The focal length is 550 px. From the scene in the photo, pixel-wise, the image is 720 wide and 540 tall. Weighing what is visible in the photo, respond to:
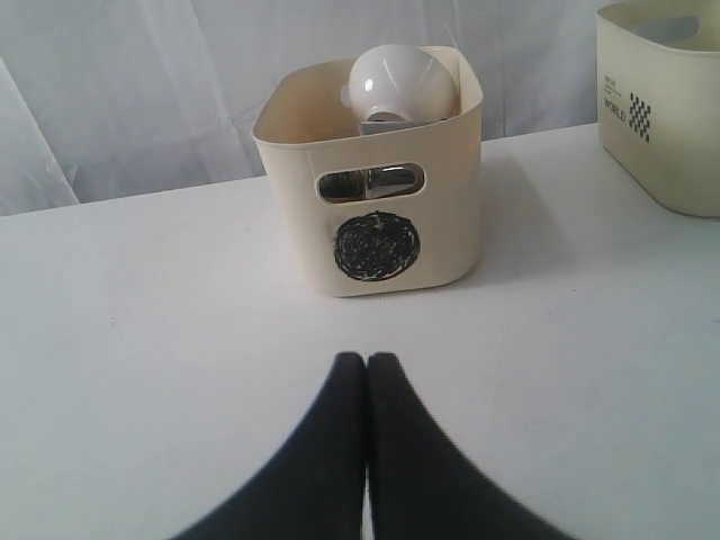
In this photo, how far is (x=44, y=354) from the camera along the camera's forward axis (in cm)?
46.4

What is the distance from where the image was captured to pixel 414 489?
69 mm

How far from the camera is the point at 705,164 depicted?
1.440 ft

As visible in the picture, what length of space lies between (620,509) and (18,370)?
0.44 metres

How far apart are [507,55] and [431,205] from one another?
15.98 inches

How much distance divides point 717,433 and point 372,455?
288mm

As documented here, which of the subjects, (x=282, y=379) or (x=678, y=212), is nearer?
(x=282, y=379)

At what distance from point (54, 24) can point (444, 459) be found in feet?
2.65

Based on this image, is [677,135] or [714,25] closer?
[677,135]

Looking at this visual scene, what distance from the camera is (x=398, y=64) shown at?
50.6cm

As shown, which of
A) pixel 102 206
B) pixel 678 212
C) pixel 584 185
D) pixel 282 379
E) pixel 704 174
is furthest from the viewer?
pixel 102 206

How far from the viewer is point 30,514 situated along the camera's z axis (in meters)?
0.32

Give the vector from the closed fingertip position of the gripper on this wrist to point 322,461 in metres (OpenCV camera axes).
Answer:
(-0.007, -0.002, -0.044)

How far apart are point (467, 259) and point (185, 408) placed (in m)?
0.24

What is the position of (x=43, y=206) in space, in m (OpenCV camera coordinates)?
(-0.472, -0.058, 0.838)

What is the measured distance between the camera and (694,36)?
0.60 m

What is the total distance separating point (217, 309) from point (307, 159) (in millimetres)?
177

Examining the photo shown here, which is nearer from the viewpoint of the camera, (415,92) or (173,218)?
(415,92)

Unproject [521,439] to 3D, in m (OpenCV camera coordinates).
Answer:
(0.092, 0.109, 0.314)

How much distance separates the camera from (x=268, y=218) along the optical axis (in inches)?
24.52

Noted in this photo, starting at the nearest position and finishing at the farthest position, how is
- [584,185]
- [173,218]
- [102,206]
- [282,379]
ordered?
[282,379] → [584,185] → [173,218] → [102,206]

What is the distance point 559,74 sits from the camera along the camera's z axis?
72.8 centimetres

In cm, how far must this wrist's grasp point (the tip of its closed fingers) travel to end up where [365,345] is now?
29.0

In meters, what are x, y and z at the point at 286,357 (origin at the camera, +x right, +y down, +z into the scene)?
(-0.053, 0.083, 0.411)

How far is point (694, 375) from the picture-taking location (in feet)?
1.10

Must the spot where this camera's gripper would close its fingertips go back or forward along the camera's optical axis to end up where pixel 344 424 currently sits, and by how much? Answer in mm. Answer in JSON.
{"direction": "back", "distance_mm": 34}

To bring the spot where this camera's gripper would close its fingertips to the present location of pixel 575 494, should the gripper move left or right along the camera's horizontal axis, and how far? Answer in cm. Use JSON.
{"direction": "right", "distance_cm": 10.7}
